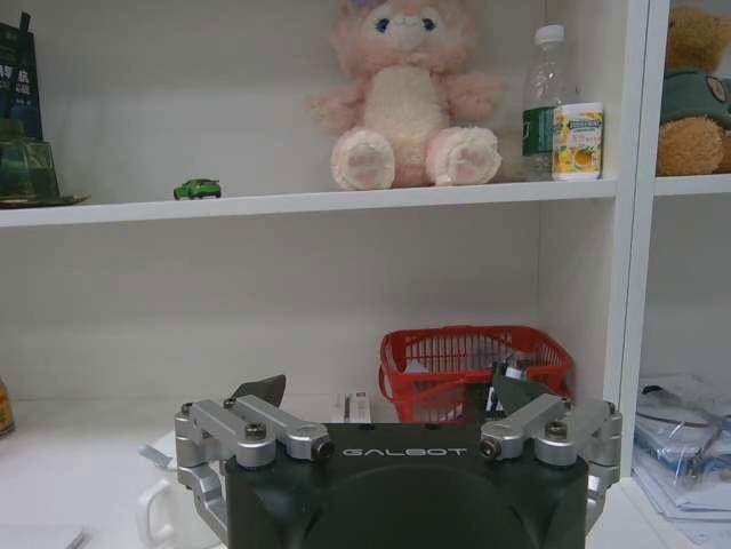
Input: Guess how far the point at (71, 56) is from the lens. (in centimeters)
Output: 68.8
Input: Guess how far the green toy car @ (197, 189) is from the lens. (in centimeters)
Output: 54.7
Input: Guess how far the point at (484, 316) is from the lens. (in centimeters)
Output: 74.2
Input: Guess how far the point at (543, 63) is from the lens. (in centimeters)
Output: 54.2
